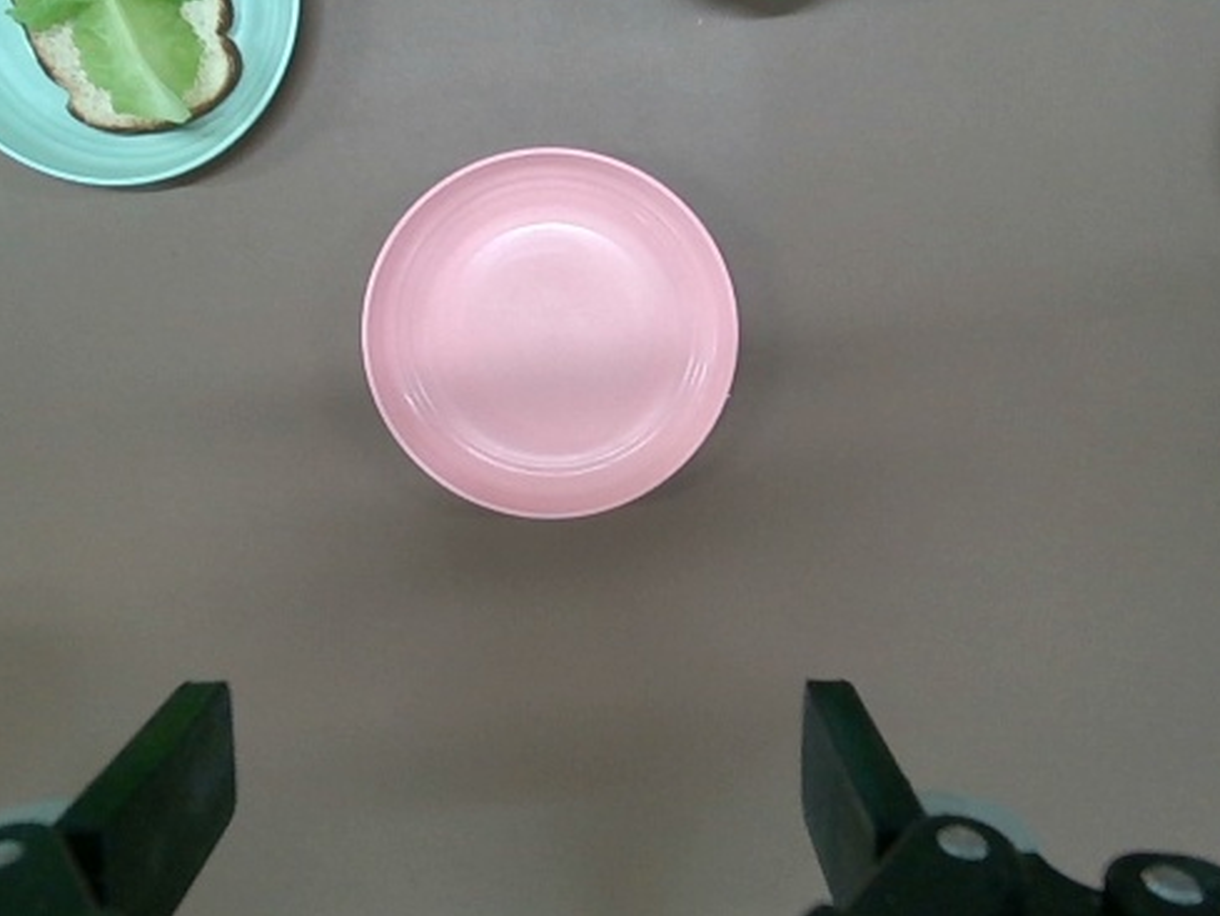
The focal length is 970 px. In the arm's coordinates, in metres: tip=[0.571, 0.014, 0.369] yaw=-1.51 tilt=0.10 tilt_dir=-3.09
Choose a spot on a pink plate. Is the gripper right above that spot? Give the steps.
Pink plate: at (550, 308)
Spot straight below the gripper: (563, 325)
Error right in the picture ≈ -0.006 m
Error up in the picture ≈ 0.009 m
Picture right, in the arm's axes = (cos(yaw), sin(yaw)) = (cos(-1.51), sin(-1.51)) = (0.061, -0.998)
Picture up, in the arm's axes = (-sin(yaw), cos(yaw)) = (0.998, 0.061)
Move = error right × picture right + error up × picture up = -0.006 × (0.061, -0.998) + 0.009 × (0.998, 0.061) = (0.009, 0.007) m
Goal = tip + move = (0.571, 0.014) + (0.009, 0.007) = (0.580, 0.021) m
Length of the move = √(0.009² + 0.007²) = 0.011 m
Lined up (within 0.02 m)? 0.011 < 0.02, so yes
